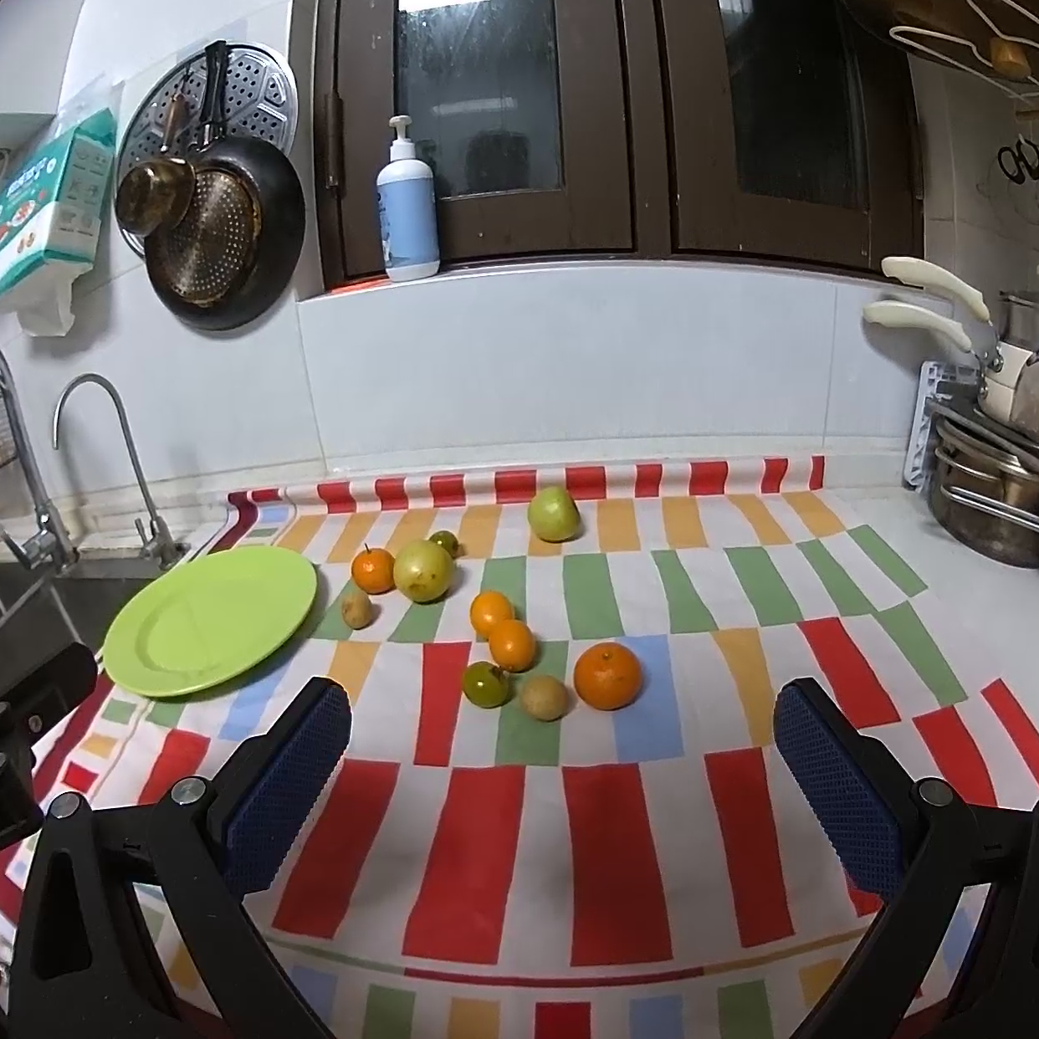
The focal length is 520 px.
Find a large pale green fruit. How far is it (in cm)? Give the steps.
Pixel: (552, 512)
Opposite edges: (544, 488), (561, 541)
Size in the image = sqrt((561 - 544)^2 + (541 - 488)^2) = 56 px
Real size: about 5.1 cm
Depth = focal length * real size / size in the image = 520 * 5.1 / 56 = 47.4 cm
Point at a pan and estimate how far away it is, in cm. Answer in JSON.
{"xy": [222, 266], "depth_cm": 40.1}
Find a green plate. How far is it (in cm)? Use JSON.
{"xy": [222, 610], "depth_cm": 39.0}
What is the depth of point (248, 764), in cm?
6.9
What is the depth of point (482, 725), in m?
0.294
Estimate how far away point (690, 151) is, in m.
0.453
